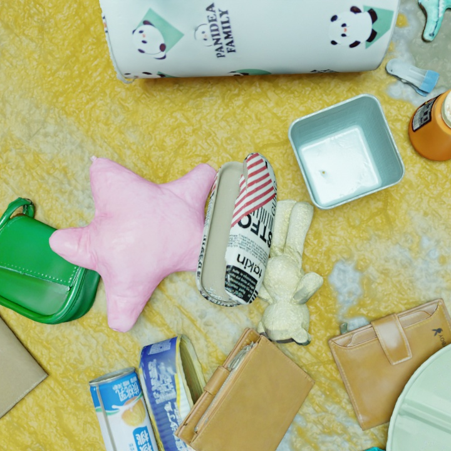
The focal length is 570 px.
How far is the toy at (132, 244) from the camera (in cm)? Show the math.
Endpoints: (119, 163), (120, 332)
Real size ≈ 18.0 cm
Size in pixels = √((120 - 119)² + (332 - 163)²) = 169 px
Distance from the camera = focal length × real size / size in pixels = 570 × 18.0 / 169 = 60.7 cm
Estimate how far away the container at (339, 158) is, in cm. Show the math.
Endpoints: (299, 167), (391, 132)
Real size ≈ 9.9 cm
Size in pixels = √((391 - 299)² + (167 - 132)²) = 98 px
Distance from the camera = focal length × real size / size in pixels = 570 × 9.9 / 98 = 57.6 cm
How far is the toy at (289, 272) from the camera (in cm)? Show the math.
Endpoints: (308, 203), (279, 342)
Real size ≈ 15.4 cm
Size in pixels = √((308 - 279)² + (342 - 203)²) = 142 px
Distance from the camera = focal length × real size / size in pixels = 570 × 15.4 / 142 = 61.8 cm
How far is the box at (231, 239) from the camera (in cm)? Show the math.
Endpoints: (249, 153), (226, 306)
Real size ≈ 16.3 cm
Size in pixels = √((249 - 226)² + (306 - 153)²) = 155 px
Distance from the camera = focal length × real size / size in pixels = 570 × 16.3 / 155 = 59.9 cm
